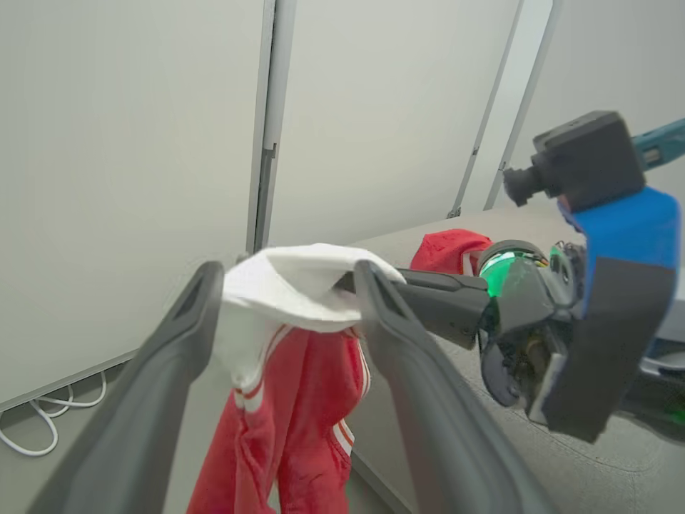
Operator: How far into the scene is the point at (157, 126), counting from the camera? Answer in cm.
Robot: 55.5 cm
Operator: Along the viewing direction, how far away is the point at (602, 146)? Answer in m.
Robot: 0.130 m
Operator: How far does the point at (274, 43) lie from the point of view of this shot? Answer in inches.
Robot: 26.2 in
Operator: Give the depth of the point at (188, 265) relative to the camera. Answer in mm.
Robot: 716 mm
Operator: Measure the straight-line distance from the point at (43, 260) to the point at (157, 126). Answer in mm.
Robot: 288 mm
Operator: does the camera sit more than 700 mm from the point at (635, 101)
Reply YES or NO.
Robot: YES
